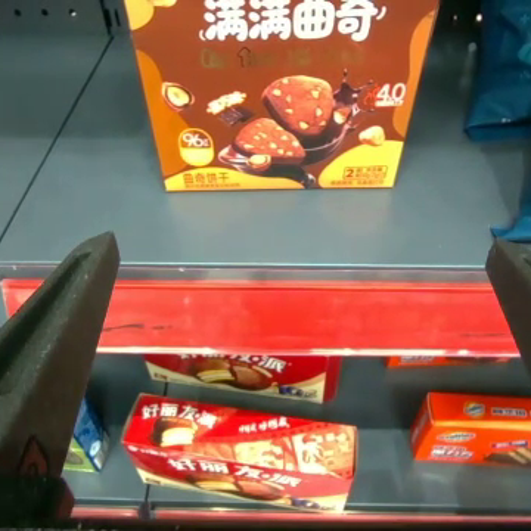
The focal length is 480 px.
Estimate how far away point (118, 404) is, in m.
0.628
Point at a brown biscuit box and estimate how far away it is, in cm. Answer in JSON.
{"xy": [282, 78], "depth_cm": 22.1}
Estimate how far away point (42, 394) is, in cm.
7.9
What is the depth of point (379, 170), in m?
0.262
